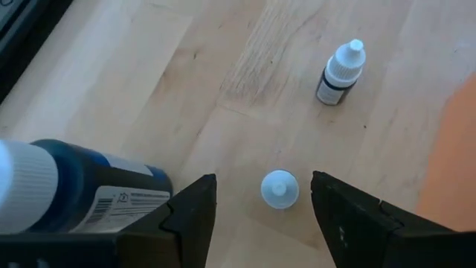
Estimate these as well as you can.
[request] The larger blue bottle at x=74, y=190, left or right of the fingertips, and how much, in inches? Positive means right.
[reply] -2.5
